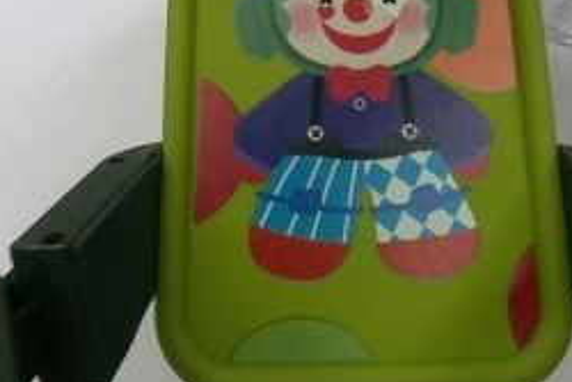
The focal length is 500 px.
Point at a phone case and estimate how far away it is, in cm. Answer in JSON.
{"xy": [364, 264], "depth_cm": 8.5}
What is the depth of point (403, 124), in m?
0.089
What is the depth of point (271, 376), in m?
0.081
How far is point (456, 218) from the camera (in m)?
0.087
